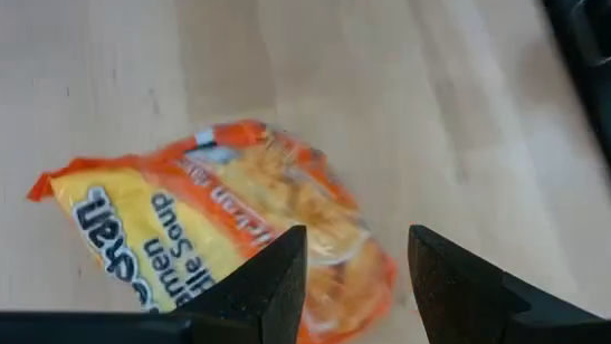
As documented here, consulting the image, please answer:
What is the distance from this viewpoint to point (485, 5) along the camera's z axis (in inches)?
9.27

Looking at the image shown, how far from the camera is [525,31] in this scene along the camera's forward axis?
232 mm

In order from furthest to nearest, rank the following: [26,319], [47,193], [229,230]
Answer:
[47,193]
[229,230]
[26,319]

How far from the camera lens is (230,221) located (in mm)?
149

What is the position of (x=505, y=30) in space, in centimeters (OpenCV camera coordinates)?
(13.2, -9.3, 23.1)

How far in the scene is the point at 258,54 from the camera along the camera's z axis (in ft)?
0.701

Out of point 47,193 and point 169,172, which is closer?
point 169,172

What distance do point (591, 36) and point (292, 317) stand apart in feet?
0.812

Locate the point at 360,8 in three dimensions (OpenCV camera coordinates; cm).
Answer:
(3.5, -10.3, 22.7)

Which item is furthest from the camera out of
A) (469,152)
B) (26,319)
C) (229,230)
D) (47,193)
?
(469,152)

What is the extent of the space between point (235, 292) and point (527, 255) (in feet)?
0.622

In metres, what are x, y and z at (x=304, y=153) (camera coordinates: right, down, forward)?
(0.000, -0.009, 0.171)

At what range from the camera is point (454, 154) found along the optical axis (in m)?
0.206

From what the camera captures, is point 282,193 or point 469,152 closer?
point 282,193

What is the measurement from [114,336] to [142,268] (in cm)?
11.7

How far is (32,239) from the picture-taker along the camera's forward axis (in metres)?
0.180

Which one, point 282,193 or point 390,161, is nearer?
point 282,193

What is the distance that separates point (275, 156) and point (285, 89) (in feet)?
0.190

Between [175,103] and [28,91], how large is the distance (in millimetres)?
77

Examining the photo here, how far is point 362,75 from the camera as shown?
0.705 ft

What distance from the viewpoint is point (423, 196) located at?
0.199 metres

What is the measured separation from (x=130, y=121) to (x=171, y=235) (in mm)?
84

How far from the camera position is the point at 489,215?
0.652 ft
